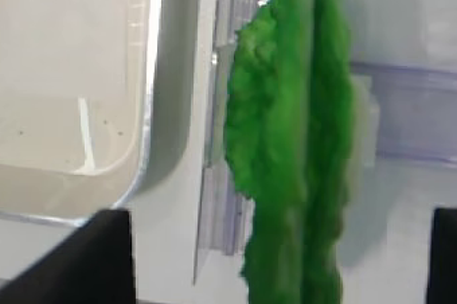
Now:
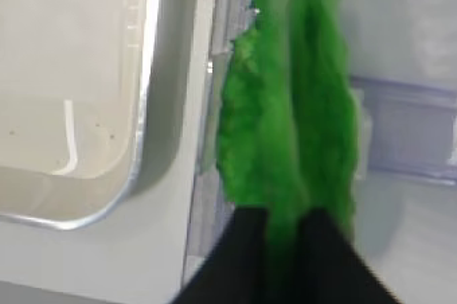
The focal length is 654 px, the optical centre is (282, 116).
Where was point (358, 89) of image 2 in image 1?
[364, 75]
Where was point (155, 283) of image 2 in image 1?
[170, 278]
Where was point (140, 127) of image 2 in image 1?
[147, 122]
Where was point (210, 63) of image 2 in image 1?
[214, 56]
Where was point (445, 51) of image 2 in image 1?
[453, 35]
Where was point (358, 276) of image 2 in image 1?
on the gripper
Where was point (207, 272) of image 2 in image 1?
on the gripper
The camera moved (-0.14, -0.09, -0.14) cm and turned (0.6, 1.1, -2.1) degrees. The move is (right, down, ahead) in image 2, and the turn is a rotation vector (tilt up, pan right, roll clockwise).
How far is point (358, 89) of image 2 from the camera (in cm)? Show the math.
Same point in image 1: (364, 75)
Lens distortion: small
Corrected for the turn = (364, 75) rotated by (-0.6, -1.1, 2.1) degrees = (353, 85)
Parallax in x = 353 - 358 = -5 px, too small to triangulate
Depth ≈ 23.1 cm
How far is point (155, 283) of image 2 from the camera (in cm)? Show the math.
Same point in image 1: (170, 278)
Lens distortion: small
Corrected for the turn = (170, 278) rotated by (-0.6, -1.1, 2.1) degrees = (151, 281)
Parallax in x = 151 - 155 = -4 px, too small to triangulate
Depth ≈ 25.5 cm
